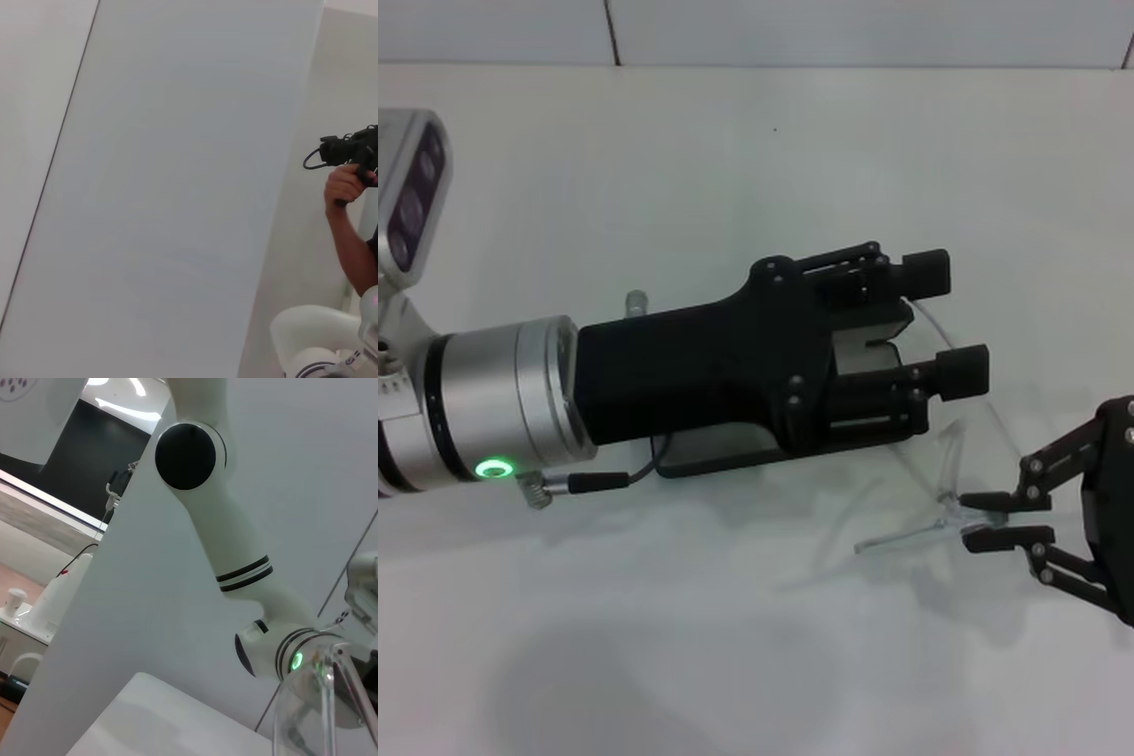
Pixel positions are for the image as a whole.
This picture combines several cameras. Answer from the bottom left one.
Between the surface at (43, 485) and the surface at (97, 646), the distance is 357 cm.
Going straight from the surface at (270, 732) to the surface at (189, 472) covers 51 cm.
The range from the camera to the surface at (97, 646) is 80 cm.
Measured point to point, the surface at (112, 425) and the surface at (268, 658) are 377 cm apart.
Between the surface at (272, 457) and the surface at (268, 658), the nearer to the camera turns out to be the surface at (268, 658).
